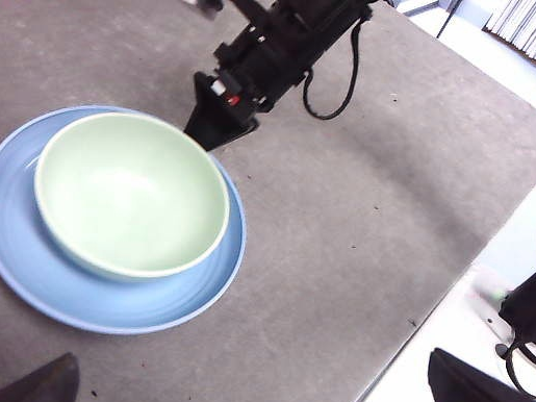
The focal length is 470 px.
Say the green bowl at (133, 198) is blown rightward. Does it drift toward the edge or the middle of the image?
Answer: the middle
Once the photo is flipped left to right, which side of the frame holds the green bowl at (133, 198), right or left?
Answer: right
